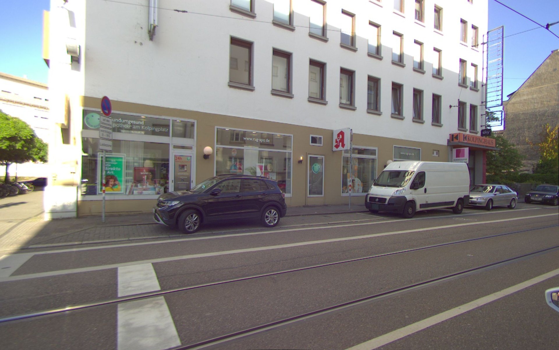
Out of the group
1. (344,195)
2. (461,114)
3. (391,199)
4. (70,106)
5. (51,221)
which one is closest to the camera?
(51,221)

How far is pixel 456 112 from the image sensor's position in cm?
2174

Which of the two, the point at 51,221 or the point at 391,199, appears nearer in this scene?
the point at 51,221

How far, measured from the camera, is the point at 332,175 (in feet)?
50.5

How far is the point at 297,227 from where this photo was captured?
8842 millimetres

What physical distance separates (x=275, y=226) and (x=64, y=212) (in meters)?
6.78

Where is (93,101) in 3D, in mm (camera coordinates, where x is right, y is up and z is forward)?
(-6493, 2502, 9861)

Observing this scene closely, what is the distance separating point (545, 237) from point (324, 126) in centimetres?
972

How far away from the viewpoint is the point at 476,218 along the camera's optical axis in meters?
11.4

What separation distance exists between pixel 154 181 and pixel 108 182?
60.3 inches

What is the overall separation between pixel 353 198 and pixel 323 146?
11.5 feet

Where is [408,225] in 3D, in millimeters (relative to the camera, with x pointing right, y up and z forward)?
(4112, -1512, 9307)

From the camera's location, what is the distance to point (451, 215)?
1242 centimetres

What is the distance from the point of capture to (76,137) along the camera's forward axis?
964 cm

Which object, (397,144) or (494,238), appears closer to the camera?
(494,238)

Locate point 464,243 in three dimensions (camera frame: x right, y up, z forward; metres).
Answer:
(4.42, -1.52, 6.92)

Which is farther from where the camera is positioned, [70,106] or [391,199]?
[391,199]

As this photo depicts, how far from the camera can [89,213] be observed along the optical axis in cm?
974

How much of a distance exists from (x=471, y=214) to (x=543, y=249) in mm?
6775

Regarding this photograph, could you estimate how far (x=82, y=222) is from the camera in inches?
326

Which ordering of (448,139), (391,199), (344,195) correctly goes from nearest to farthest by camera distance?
(391,199)
(344,195)
(448,139)

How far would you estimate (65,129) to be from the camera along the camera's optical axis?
9.46m

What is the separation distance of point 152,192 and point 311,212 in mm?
6283
